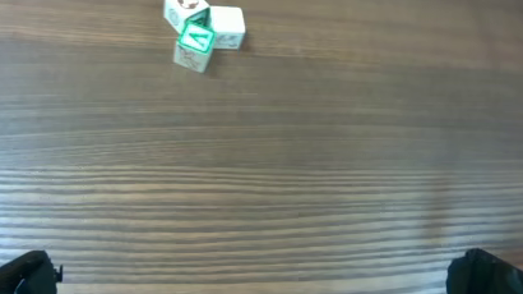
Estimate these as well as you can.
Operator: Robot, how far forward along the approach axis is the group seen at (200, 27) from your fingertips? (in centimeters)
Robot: 30.8
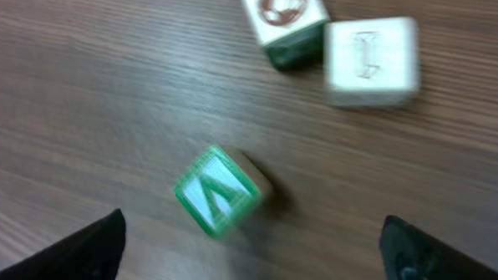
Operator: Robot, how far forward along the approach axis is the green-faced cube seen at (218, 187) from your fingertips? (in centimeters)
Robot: 2.4
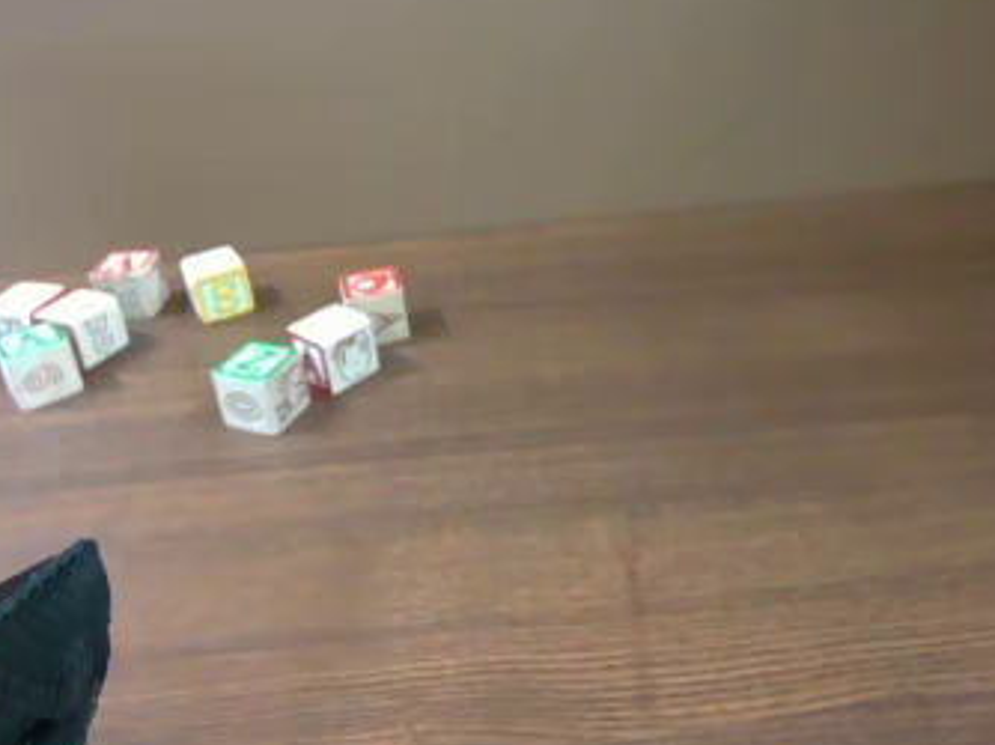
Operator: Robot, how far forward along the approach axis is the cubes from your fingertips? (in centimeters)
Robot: 29.4
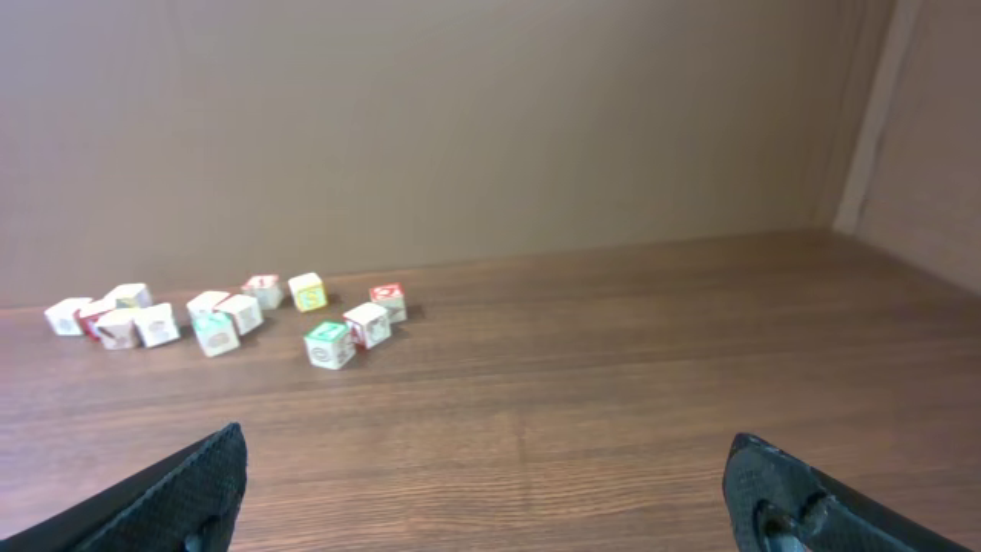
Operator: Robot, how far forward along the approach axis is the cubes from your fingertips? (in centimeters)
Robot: 29.3
